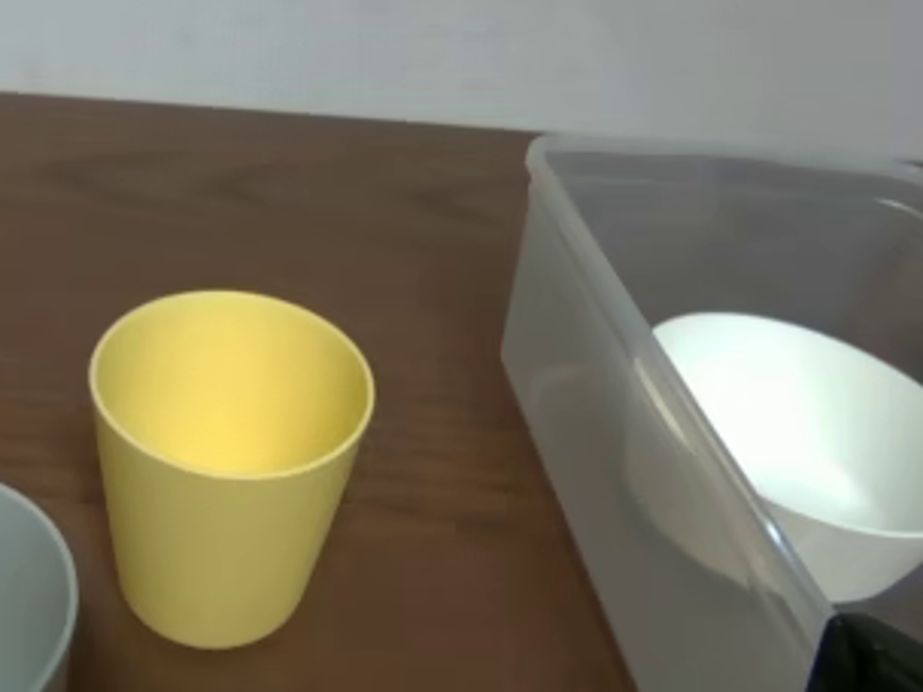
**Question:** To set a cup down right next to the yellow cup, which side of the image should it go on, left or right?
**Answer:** Left.

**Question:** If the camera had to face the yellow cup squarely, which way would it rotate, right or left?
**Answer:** Left.

